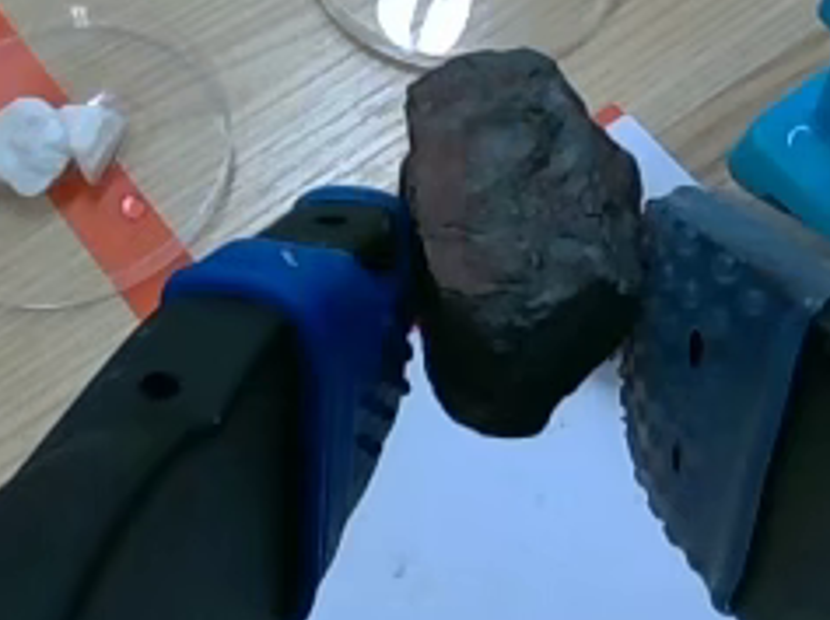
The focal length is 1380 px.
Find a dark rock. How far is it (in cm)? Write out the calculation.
Location: (520, 197)
Endpoints: (521, 50), (521, 436)
Span in pixels = 436 - 50 = 386 px
Actual span ≈ 4.2 cm
Depth = focal length × actual span / span in pixels = 1380 × 4.2 / 386 = 15.0 cm
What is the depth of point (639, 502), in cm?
30.5
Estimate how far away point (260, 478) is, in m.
0.11
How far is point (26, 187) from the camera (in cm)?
34.8
